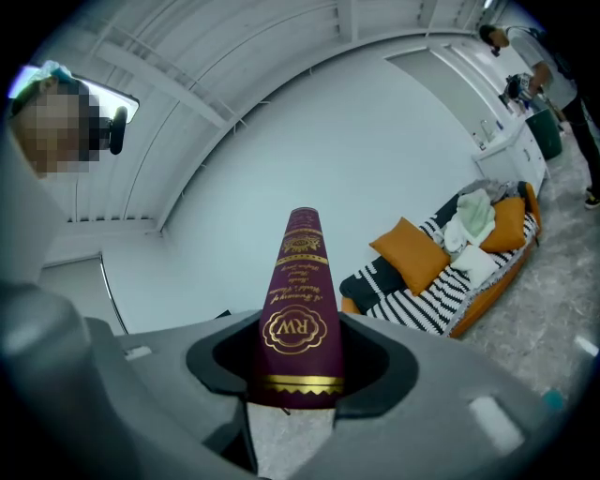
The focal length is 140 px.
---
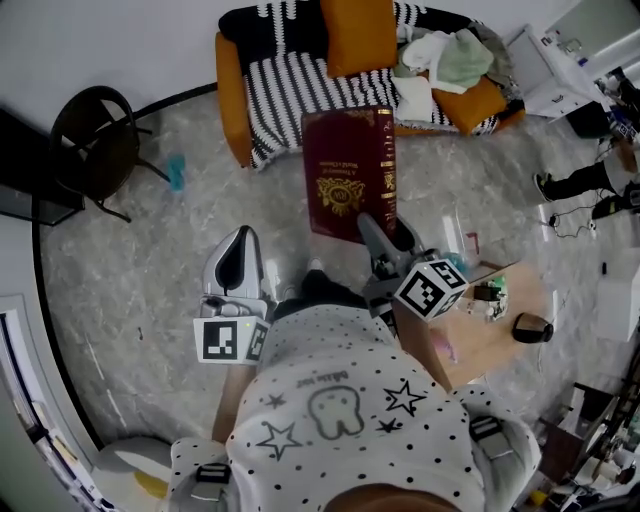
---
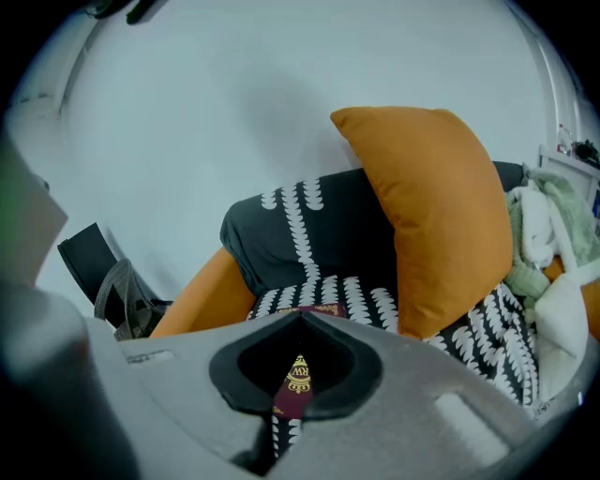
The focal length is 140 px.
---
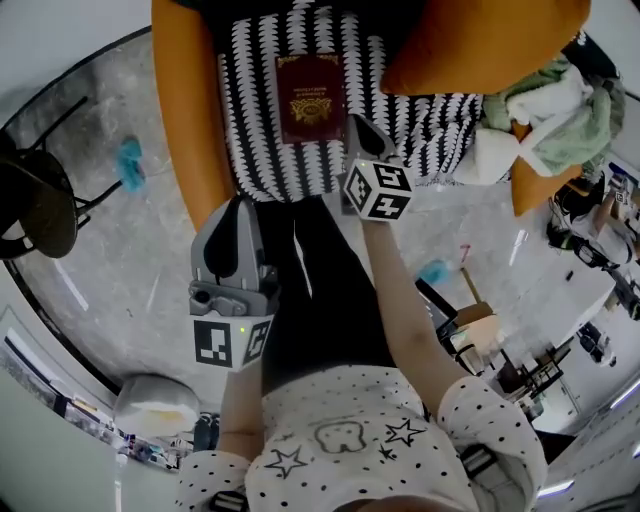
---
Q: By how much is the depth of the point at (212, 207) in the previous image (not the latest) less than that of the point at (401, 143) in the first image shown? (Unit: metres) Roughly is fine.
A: 0.45
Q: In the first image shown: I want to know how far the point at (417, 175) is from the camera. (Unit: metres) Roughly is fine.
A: 0.90
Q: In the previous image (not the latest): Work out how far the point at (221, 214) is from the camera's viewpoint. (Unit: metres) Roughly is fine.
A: 0.46
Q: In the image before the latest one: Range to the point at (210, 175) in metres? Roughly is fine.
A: 0.39
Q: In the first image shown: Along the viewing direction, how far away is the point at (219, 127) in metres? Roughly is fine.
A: 1.06
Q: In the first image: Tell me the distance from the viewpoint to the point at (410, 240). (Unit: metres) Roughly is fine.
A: 0.84
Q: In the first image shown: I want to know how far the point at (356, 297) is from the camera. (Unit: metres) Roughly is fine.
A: 1.02
